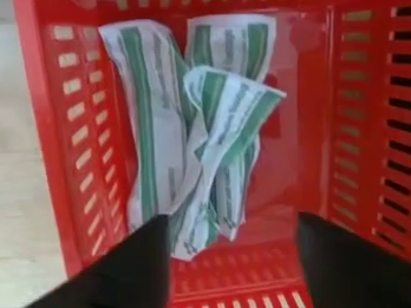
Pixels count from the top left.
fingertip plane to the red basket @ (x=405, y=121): 0.8 inches
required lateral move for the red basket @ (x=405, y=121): right
